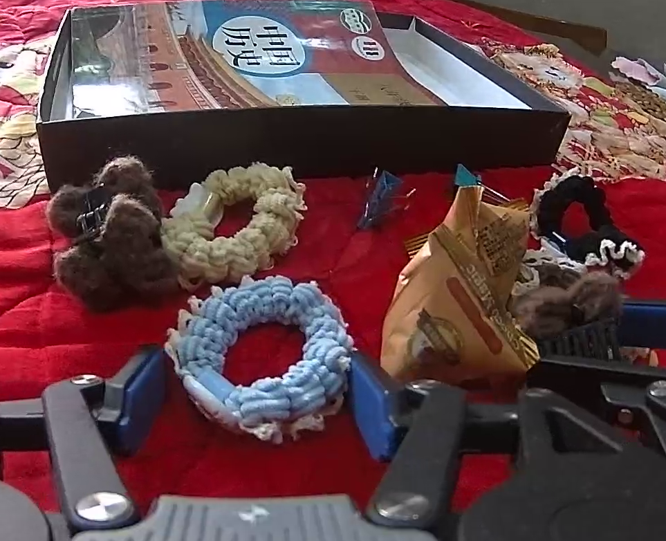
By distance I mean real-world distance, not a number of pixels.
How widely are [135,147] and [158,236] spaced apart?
6.3cm

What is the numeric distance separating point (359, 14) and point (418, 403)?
398 millimetres

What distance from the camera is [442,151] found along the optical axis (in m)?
0.282

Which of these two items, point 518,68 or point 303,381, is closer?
point 303,381

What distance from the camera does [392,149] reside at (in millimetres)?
268

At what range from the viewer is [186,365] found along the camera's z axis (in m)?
0.153

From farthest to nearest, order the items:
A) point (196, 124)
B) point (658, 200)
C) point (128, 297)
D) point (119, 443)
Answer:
point (658, 200), point (196, 124), point (128, 297), point (119, 443)

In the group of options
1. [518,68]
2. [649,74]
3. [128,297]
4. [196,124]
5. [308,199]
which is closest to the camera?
[128,297]

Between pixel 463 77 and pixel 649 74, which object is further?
pixel 649 74

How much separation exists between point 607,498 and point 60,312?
173mm

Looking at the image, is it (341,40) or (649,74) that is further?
(649,74)

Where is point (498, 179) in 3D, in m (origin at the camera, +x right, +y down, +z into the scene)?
(0.103, -0.054, 0.301)

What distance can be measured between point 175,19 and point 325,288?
27.2 cm

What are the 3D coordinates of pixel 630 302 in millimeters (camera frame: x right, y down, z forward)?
(109, 13, 165)

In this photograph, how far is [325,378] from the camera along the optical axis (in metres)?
0.146

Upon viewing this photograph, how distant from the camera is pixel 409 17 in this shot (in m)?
0.446

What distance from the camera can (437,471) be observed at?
0.074 meters

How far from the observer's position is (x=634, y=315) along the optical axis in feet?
0.532

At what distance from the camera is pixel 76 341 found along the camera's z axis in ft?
0.522

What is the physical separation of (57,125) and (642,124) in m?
0.536

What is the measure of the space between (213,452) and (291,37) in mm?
337

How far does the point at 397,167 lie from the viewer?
0.911 ft

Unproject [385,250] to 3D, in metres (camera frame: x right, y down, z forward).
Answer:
(0.024, -0.009, 0.230)
